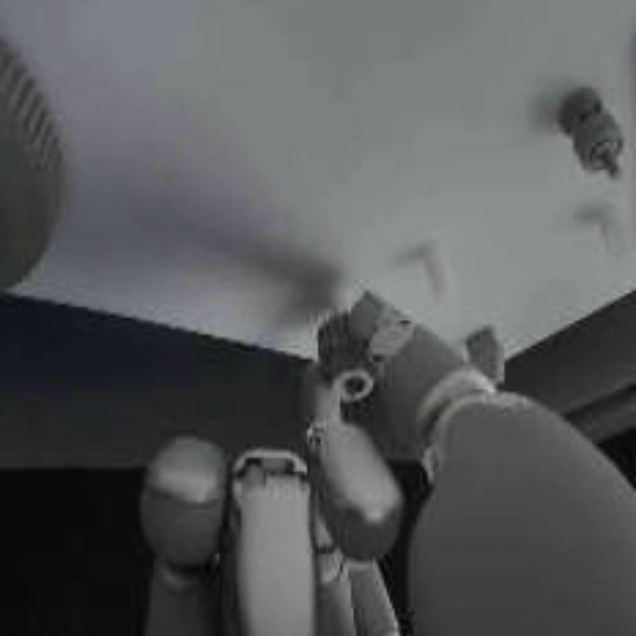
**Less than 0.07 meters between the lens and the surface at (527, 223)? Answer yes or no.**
No.

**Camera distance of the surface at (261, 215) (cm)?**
11.0 centimeters.

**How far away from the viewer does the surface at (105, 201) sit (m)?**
0.092 meters.

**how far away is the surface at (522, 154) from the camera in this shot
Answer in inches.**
4.0 inches.

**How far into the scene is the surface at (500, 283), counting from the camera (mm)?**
162 millimeters.

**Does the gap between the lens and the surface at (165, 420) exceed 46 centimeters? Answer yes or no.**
No.

